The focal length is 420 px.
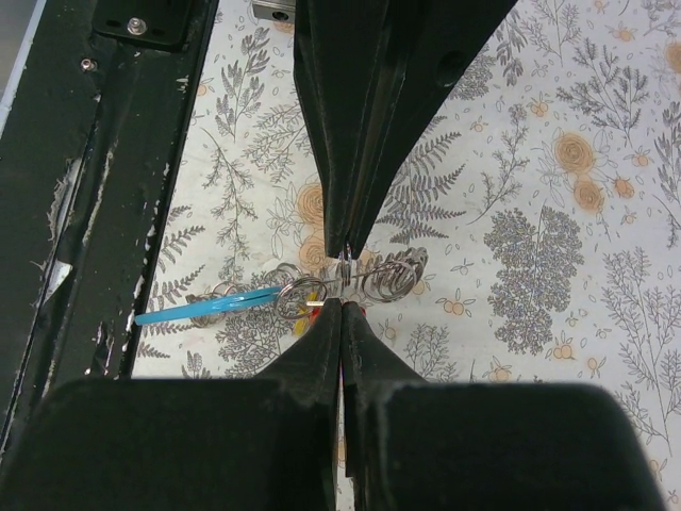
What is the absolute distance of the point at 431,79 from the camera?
4.35 inches

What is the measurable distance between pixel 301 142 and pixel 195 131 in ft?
0.28

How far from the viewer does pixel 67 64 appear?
0.32 m

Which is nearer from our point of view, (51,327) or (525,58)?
(51,327)

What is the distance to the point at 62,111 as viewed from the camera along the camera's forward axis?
1.020 ft

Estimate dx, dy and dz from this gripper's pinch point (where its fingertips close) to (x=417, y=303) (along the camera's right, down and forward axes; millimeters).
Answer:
(57, 15, 172)

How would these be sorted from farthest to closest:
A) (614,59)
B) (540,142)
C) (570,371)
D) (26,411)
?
(614,59) → (540,142) → (570,371) → (26,411)

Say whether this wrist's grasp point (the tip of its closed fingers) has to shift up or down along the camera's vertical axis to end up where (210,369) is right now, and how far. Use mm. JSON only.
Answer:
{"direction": "down", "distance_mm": 58}

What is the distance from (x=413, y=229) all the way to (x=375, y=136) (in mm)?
214

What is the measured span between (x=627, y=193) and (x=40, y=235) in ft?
1.57

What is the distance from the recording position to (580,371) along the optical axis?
0.33m

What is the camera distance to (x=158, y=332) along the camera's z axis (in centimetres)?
28.9

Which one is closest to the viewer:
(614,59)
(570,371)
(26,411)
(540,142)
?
(26,411)

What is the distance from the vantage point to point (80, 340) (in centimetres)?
28.0

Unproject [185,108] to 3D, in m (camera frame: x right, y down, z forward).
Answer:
(-0.126, -0.121, 0.329)

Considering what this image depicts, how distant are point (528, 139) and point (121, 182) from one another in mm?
340

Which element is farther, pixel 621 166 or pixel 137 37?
pixel 621 166

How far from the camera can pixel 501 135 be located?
0.37 m

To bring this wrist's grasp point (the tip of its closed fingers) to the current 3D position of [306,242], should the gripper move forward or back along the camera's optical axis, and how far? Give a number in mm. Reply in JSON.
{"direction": "forward", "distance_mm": 170}

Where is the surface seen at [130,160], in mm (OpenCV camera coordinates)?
(-162, -76, 314)

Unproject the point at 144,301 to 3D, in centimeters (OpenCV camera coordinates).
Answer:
(-14.1, 2.9, 29.3)

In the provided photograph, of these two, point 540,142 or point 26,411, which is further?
point 540,142

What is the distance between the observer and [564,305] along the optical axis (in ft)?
1.11

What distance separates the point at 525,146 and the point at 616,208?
0.10 m

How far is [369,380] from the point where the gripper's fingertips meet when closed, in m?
0.07

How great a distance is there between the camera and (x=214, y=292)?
0.30 metres

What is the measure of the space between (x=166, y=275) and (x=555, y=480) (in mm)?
305
